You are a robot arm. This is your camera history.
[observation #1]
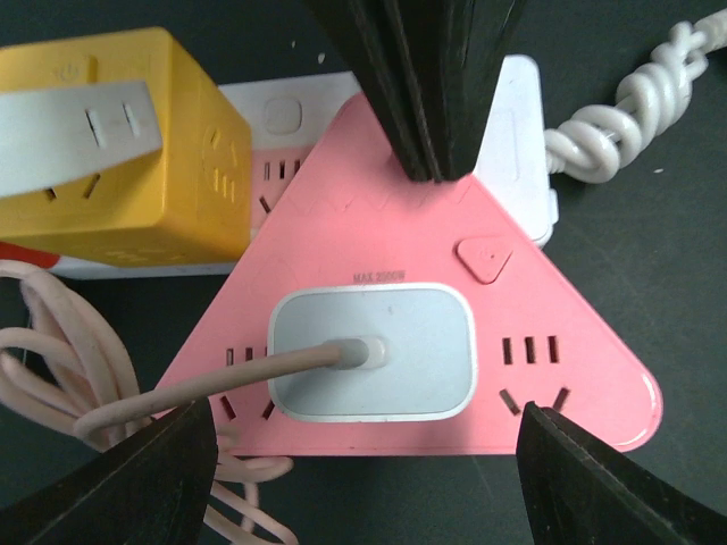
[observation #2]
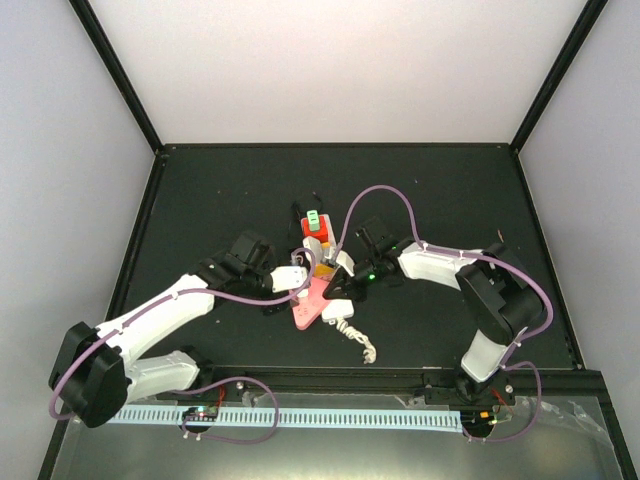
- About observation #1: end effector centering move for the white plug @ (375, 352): 0.1 inches to the right and 0.8 inches up.
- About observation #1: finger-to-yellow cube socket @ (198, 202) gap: 3.4 inches.
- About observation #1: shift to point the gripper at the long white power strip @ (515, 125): 2.2 inches to the right and 2.0 inches up.
